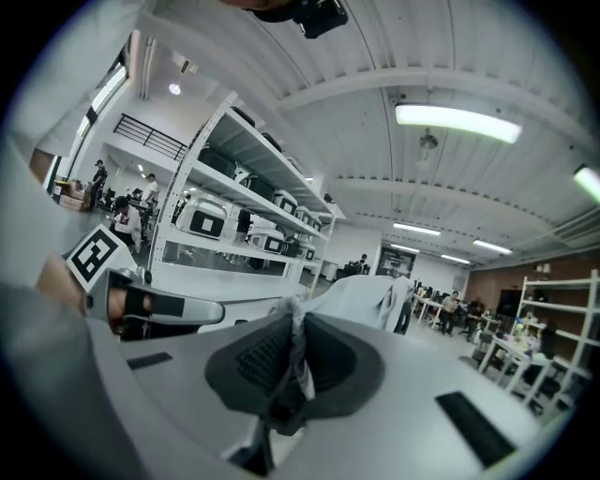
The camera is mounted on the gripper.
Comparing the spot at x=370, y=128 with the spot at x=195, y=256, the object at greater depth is the spot at x=195, y=256.
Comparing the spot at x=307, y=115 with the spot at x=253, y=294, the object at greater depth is the spot at x=307, y=115.
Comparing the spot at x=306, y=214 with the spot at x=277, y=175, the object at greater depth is the spot at x=306, y=214.
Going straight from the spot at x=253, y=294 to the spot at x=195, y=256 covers 2.58m.
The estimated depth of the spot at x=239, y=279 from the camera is 1.51m.
